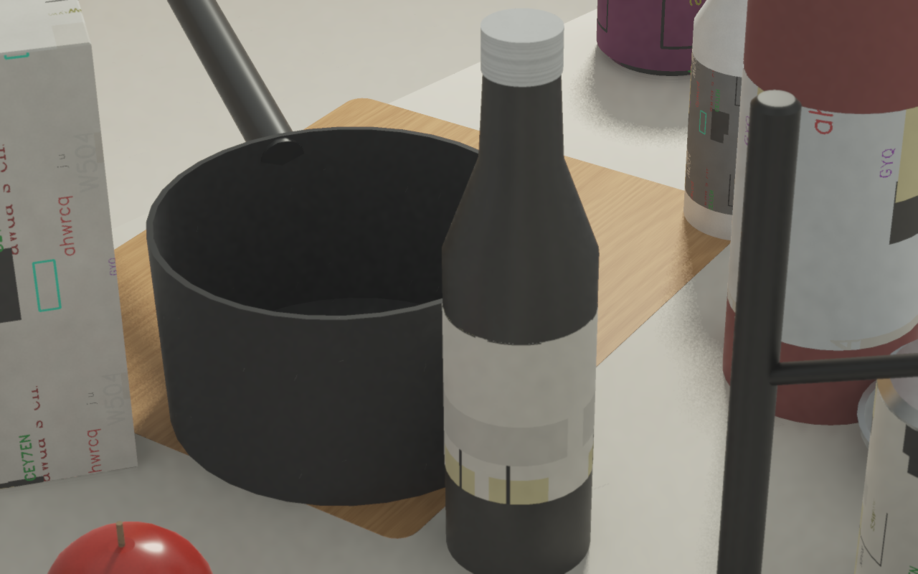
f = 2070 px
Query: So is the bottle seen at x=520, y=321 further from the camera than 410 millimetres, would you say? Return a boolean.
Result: true
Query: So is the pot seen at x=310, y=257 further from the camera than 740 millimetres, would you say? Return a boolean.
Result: true
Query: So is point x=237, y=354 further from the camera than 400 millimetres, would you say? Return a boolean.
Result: true
